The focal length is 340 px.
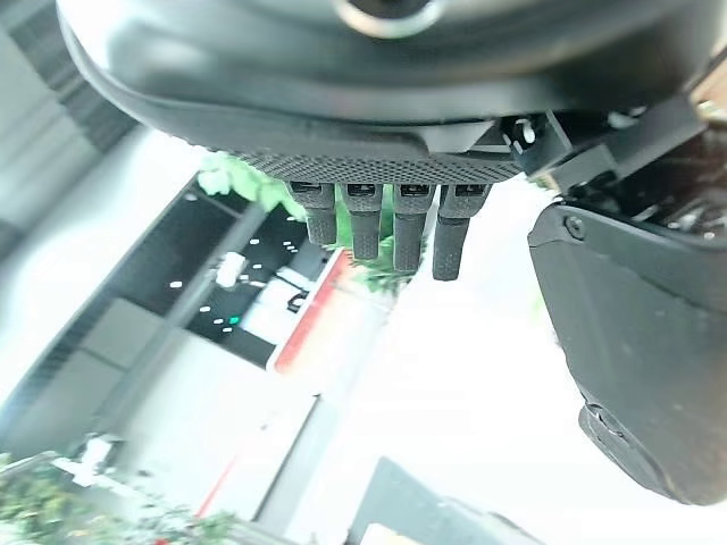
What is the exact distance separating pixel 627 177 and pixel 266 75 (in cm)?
5.7

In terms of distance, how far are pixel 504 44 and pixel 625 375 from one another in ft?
0.223

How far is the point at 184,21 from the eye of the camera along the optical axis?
42 mm

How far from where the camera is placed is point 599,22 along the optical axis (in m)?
0.040

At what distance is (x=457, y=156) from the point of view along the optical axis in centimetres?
6.9

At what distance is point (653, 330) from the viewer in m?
0.062

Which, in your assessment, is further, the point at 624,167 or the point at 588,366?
the point at 588,366

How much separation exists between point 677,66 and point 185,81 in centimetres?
6.4

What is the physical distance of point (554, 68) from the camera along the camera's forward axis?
4.4cm

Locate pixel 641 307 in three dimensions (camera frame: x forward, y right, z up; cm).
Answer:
(6.2, 4.6, -0.4)

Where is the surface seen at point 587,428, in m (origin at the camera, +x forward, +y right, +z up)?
(0.095, 0.056, -0.039)

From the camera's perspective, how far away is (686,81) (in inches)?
1.75

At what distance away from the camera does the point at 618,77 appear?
45mm

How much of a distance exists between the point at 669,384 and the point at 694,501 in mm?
41

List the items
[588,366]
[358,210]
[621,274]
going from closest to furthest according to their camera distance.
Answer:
[621,274]
[588,366]
[358,210]

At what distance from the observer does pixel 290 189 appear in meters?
0.136

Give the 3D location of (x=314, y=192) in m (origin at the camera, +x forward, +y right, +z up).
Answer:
(0.133, -0.026, 0.035)

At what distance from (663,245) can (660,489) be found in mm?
71

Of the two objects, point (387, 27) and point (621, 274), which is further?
point (621, 274)

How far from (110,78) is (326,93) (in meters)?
0.031

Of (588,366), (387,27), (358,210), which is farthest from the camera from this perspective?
(358,210)

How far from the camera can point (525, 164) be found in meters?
0.064
